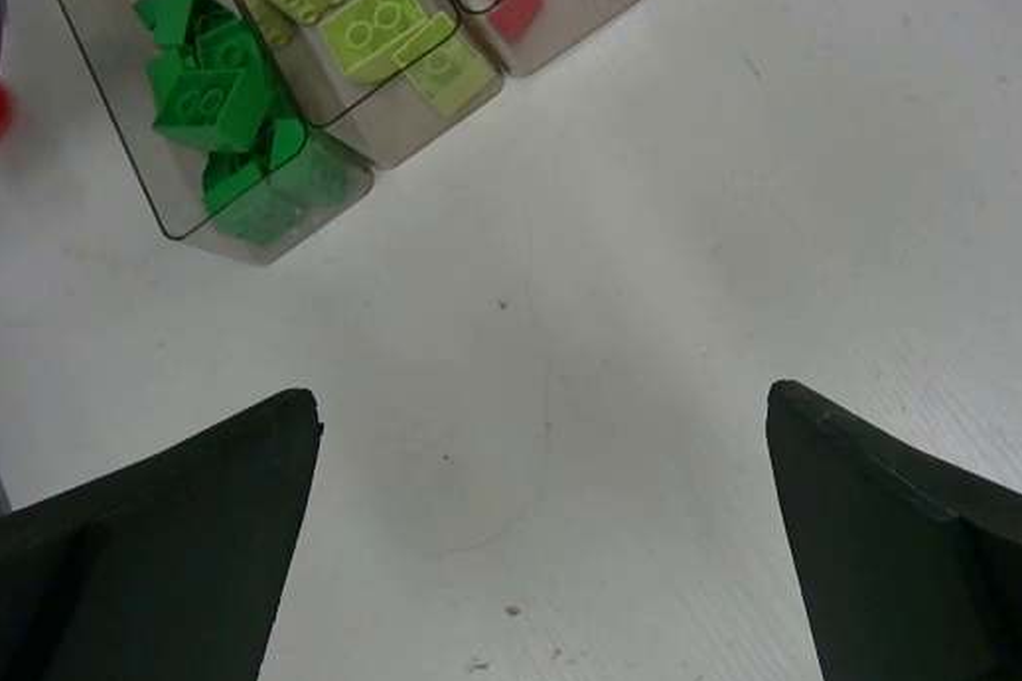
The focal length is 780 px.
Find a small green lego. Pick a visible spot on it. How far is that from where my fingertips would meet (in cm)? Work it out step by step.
Where the fingertips would meet: at (540, 402), depth: about 14.9 cm
Small green lego: at (377, 20), depth: about 35.9 cm
Forward = object depth - fingertip depth = 35.9 - 14.9 = 21.0 cm
Right of the fingertips: about -8.3 cm
Down from the fingertips: about -14.9 cm
Distance = sqrt(forward^2 + right^2 + down^2) = sqrt(21.0^2 + (-8.3)^2 + (-14.9)^2) = 27.1 cm
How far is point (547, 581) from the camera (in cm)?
32.3
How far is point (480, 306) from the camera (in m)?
0.350
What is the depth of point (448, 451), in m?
0.342
